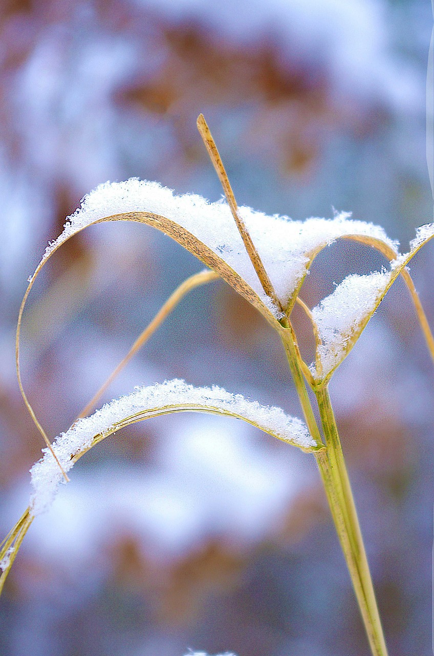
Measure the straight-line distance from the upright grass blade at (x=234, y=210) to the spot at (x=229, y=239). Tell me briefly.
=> I get 31 millimeters.
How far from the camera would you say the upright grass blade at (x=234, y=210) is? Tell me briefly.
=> About 134 millimeters.
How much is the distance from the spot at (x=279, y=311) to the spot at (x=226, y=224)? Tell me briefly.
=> Straight line: 34 millimeters.
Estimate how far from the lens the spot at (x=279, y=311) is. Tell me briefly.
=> It's roughly 152 millimeters from the lens.
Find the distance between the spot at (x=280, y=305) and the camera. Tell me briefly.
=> Approximately 154 millimeters.
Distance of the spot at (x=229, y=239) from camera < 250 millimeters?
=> yep
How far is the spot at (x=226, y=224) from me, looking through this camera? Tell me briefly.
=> Close to 165 millimeters.
